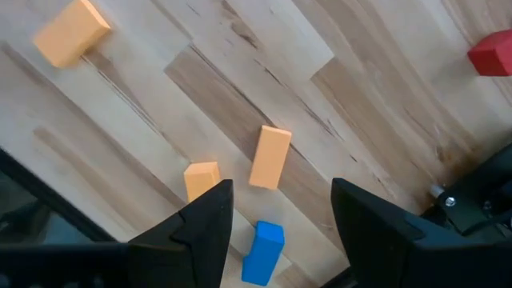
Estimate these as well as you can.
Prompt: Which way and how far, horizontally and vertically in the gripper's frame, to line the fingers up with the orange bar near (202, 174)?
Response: Shift 67 mm to the left and 58 mm down.

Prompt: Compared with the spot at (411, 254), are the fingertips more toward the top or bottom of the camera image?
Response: The fingertips are nearer the top of the camera image than the spot at (411, 254).

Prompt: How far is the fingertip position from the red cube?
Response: roughly 248 mm

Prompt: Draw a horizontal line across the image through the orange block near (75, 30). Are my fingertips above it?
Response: No.

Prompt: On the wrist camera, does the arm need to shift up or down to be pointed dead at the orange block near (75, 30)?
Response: Shift up.

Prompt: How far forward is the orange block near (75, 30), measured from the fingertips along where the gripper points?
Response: Something like 153 mm.

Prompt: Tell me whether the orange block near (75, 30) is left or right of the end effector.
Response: Going by the photo, left.

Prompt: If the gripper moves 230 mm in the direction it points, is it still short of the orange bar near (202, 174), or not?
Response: no

